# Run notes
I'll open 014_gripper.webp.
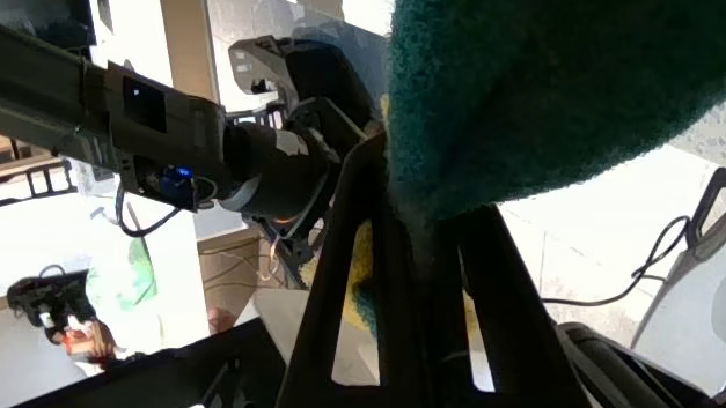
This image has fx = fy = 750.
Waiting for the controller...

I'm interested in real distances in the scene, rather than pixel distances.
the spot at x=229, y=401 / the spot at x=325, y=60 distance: 2.06 m
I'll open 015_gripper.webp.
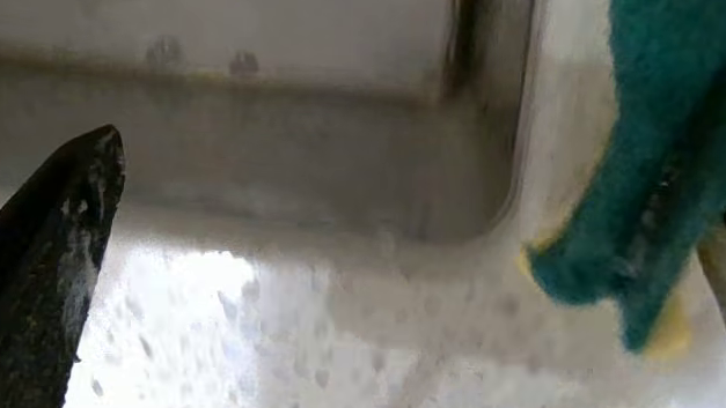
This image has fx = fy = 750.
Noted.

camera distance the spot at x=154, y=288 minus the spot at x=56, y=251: 0.06 m
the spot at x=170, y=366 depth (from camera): 0.16 m
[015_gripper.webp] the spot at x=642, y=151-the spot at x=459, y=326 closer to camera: the spot at x=642, y=151
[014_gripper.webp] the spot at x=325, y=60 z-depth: 2.35 m
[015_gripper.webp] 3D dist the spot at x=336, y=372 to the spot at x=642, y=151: 0.08 m
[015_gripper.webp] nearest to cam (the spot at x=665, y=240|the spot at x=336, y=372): the spot at x=665, y=240
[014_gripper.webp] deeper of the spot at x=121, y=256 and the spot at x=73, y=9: the spot at x=121, y=256
